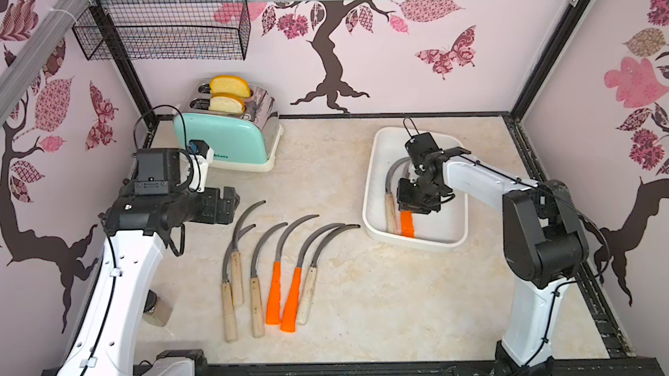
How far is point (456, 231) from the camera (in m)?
0.963
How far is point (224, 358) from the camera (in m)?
0.797
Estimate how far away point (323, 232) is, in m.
0.981
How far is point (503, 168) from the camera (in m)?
1.113
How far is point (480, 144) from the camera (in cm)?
119.6
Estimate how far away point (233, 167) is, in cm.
110.3
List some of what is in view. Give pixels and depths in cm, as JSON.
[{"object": "yellow bread slice", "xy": [244, 90], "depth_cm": 103.4}, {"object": "pale bread slice", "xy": [225, 103], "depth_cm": 99.7}, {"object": "wooden handle sickle", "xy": [230, 319], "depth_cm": 83.1}]
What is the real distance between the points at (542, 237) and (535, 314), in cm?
14.0
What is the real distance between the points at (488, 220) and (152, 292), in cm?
81.8
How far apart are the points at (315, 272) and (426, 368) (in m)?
0.301
